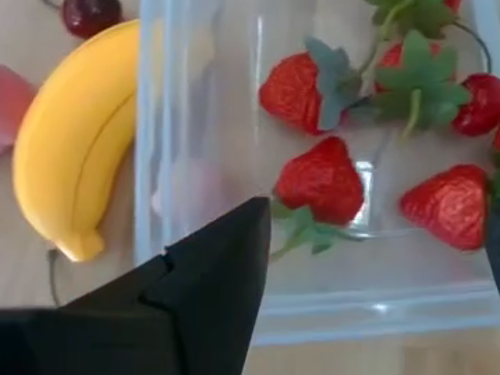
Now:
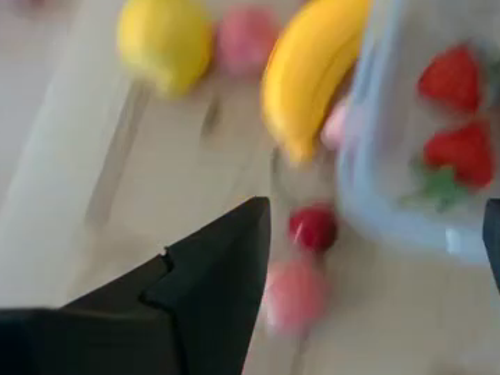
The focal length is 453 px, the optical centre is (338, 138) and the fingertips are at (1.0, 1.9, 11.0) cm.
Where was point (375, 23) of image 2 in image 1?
[148, 76]
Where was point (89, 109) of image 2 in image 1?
out of view
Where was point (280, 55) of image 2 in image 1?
[27, 130]
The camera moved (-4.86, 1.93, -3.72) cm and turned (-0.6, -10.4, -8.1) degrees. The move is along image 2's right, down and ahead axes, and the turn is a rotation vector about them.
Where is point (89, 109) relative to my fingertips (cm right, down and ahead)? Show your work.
Same point in image 1: out of view, so can't triangulate
Depth ≈ 23.4 cm
Right of the camera = (x − centre x) × depth / focal length = (89 − 338) × 23.4 / 453 = -12.9 cm
Down from the camera = (y − centre y) × depth / focal length = (109 − 138) × 23.4 / 453 = -1.5 cm
Offset = (right, down, depth) − fingertips = (-12.9, -1.5, 23.4) − (1.0, 1.9, 11.0) = (-13.9, -3.4, 12.4) cm
Would the fingertips close on that exact spot? no
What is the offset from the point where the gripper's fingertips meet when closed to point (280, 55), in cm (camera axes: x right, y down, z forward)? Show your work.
Same point in image 1: (27, 130)
Lens distortion: small
Corrected for the turn = (27, 130) rotated by (0.6, 10.4, 8.1) degrees = (139, 92)
Parallax in x = 139 − 280 = -141 px
Pixels from centre = 139 − 338 = -199 px
Depth = (focal length × move right − pixels from centre × move ahead) / parallax = (453 × (-4.86) − (-199) × (-3.72)) / (-141) = (-2201.58 − 740.28) / (-141) = -2941.86 / (-141) = 20.9 cm
Right of the camera = (x − centre x) × depth / focal length = (280 − 338) × 20.9 / 453 = -2.7 cm
Down from the camera = (y − centre y) × depth / focal length = (55 − 138) × 20.9 / 453 = -3.8 cm
Offset = (right, down, depth) − fingertips = (-2.7, -3.8, 20.9) − (1.0, 1.9, 11.0) = (-3.7, -5.7, 9.9) cm
Would the fingertips close on that exact spot? no
